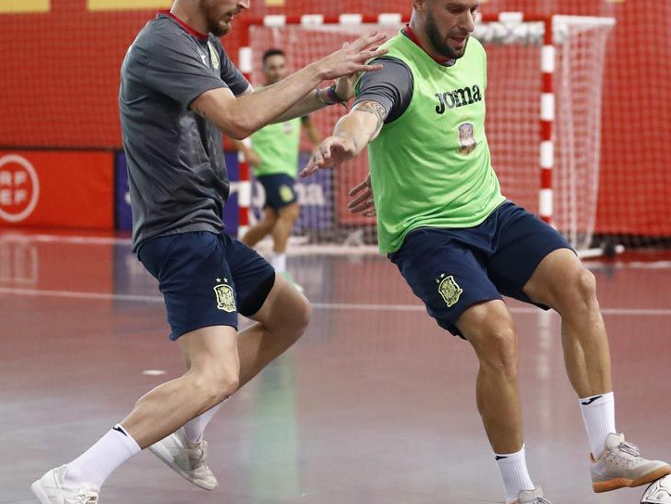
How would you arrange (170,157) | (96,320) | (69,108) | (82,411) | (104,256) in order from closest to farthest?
1. (170,157)
2. (82,411)
3. (96,320)
4. (104,256)
5. (69,108)

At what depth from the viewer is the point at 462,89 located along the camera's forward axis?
9.77 m

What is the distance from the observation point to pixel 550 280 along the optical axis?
948cm

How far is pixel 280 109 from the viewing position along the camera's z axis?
8699mm

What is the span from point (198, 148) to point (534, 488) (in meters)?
1.67

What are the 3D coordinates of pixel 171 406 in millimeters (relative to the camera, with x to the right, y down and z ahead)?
(-551, 519, 8894)

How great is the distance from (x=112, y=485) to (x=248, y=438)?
1686 mm

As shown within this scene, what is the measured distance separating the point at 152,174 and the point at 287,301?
1.12 metres

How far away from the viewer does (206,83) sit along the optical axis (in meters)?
8.84

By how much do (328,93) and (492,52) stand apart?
69.9 ft

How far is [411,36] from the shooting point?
985cm

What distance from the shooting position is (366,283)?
23820mm

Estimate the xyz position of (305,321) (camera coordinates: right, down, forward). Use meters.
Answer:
(-0.12, 0.27, 10.24)

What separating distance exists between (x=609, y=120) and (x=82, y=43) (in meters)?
8.80

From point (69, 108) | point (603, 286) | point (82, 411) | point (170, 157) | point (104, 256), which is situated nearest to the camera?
point (170, 157)

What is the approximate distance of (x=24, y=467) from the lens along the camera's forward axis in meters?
11.0

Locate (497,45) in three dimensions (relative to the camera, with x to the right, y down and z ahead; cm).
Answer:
(189, -241, 3083)

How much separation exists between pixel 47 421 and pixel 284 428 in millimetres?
1161

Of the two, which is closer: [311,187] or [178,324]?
[178,324]

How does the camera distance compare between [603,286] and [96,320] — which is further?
[603,286]

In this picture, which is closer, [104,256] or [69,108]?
[104,256]

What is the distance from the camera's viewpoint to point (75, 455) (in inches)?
451

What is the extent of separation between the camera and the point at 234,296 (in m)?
9.41
